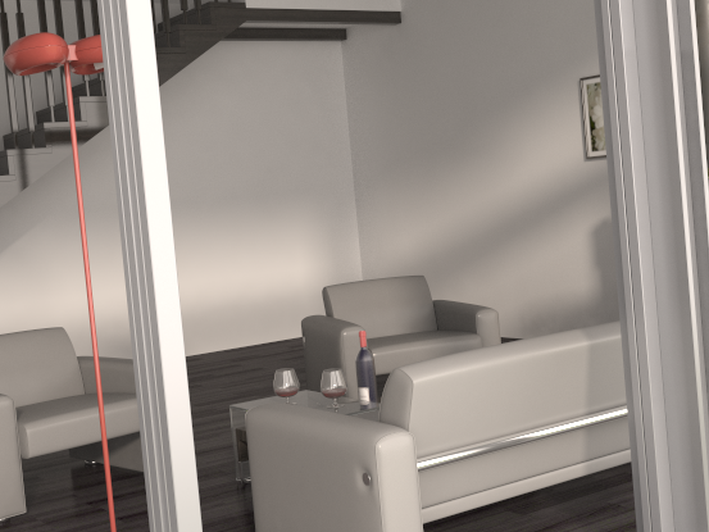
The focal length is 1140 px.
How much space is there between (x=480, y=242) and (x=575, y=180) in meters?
1.23

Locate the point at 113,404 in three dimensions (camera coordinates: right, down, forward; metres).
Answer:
(-1.06, 0.61, 5.08)

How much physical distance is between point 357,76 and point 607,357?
6.98m

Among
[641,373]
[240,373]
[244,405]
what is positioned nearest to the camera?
[641,373]

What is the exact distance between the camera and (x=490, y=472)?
3.66 meters

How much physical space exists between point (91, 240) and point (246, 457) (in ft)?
15.2

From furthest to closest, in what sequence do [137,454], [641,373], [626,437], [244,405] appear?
[137,454]
[244,405]
[626,437]
[641,373]

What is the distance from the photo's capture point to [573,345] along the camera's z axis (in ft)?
12.1

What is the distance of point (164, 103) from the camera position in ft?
31.7

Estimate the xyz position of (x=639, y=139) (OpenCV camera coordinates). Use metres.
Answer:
(0.84, -0.37, 3.30)

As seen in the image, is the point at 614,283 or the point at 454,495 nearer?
the point at 454,495

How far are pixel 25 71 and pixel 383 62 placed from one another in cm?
670

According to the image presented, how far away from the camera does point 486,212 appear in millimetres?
9084

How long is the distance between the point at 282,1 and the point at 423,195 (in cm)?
202

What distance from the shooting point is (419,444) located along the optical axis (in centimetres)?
345

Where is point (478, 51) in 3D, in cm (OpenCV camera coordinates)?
(99, -170, 894)

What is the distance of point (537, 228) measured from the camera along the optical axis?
28.2 feet

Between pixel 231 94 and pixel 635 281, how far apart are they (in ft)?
23.3

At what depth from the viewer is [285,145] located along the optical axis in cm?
1028

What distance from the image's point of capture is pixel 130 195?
8.06 feet

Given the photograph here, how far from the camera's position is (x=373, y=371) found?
5141 mm

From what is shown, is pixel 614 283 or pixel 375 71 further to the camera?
pixel 375 71

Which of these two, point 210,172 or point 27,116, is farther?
point 210,172
